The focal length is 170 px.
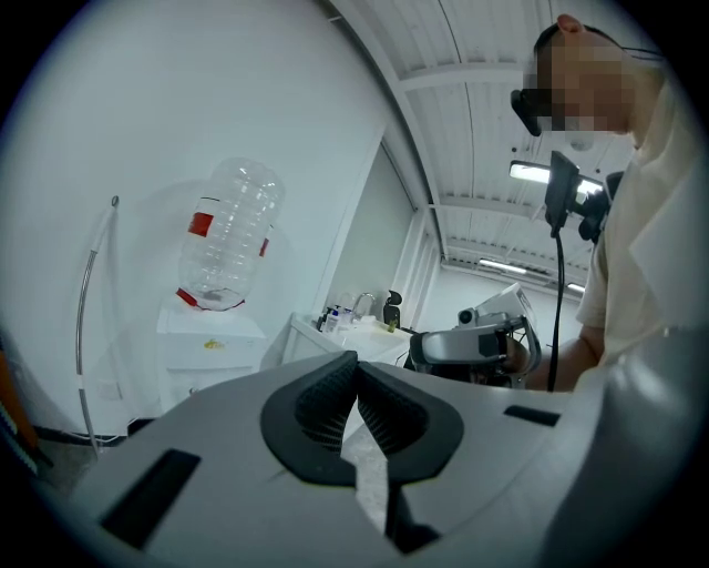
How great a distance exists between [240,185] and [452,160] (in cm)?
242.8

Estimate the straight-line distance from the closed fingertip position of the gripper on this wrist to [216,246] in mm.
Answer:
470

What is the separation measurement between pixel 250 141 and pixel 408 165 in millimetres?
1843

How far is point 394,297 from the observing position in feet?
6.83

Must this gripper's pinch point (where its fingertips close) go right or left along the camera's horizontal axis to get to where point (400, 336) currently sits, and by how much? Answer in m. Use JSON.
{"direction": "right", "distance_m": 0.375}

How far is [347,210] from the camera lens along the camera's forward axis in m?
1.09

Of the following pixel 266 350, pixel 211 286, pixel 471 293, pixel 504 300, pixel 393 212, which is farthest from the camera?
pixel 471 293

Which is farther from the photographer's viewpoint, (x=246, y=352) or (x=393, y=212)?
(x=393, y=212)

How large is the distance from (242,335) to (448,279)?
5430 mm

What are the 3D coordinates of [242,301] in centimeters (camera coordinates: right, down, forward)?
(-39.7, 7.1, 51.5)

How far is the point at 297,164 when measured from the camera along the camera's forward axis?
72.1cm

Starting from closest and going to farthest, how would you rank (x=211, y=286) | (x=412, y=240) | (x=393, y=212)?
(x=211, y=286)
(x=393, y=212)
(x=412, y=240)

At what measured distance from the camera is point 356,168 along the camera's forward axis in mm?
1058

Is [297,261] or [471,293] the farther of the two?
[471,293]

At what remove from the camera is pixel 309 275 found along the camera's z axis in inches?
37.76

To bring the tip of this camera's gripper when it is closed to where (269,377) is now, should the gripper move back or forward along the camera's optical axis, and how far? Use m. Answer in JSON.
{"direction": "back", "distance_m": 0.037}

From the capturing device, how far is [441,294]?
479.3cm

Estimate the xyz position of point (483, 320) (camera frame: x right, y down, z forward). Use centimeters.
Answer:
(15.3, 4.8, 17.2)

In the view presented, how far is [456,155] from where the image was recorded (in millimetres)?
1615

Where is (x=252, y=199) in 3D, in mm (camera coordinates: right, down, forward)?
(-290, -227, 395)

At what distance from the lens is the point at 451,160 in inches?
67.61

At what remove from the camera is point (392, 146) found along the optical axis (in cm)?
154.9

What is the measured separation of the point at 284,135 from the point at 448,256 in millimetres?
5212

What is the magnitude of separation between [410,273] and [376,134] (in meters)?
1.92

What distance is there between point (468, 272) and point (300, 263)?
16.947ft

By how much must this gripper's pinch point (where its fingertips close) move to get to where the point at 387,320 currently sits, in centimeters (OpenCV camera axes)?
(34.0, 39.3, 174.7)

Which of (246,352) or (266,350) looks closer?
(246,352)
